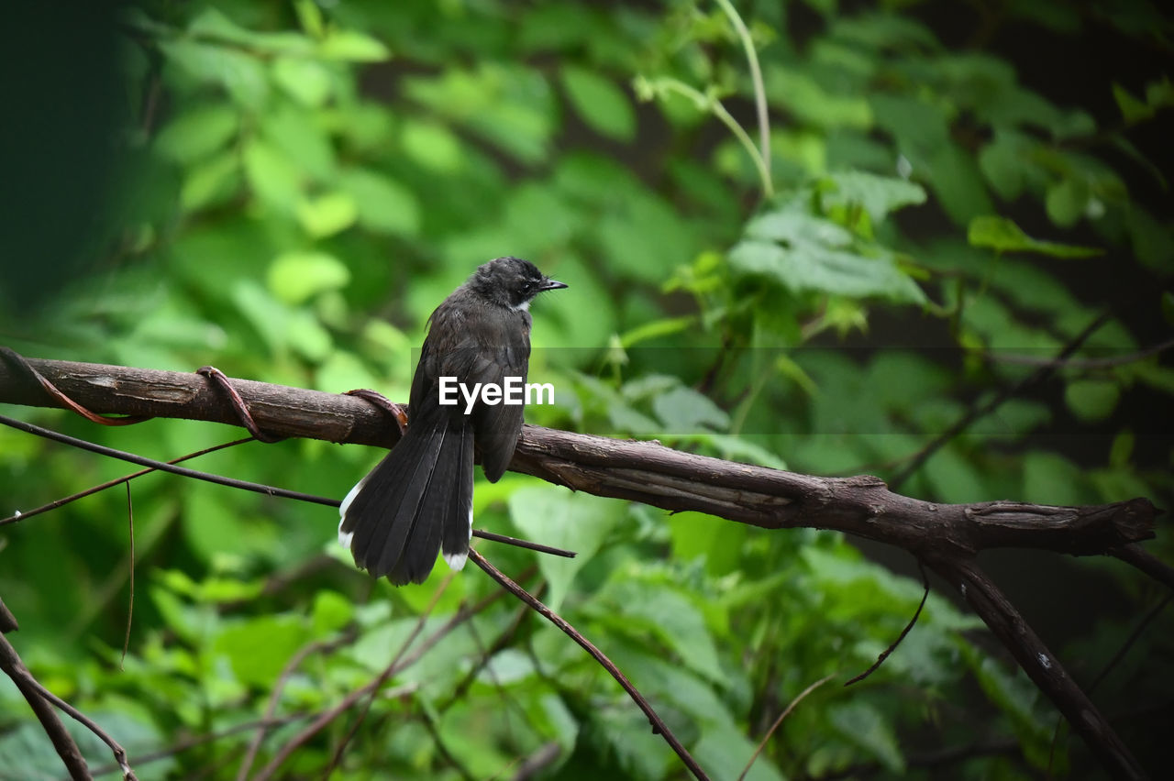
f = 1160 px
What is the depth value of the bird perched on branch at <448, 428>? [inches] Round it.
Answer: About 20 in.
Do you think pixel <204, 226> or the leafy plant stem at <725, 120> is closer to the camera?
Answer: Pretty sure it's the leafy plant stem at <725, 120>.
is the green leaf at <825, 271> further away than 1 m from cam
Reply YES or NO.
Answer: NO
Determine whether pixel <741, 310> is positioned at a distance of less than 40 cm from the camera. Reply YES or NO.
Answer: NO
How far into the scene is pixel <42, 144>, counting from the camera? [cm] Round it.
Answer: 28 cm from the camera.
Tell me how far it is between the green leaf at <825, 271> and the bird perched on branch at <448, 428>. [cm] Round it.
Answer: approx 24 cm
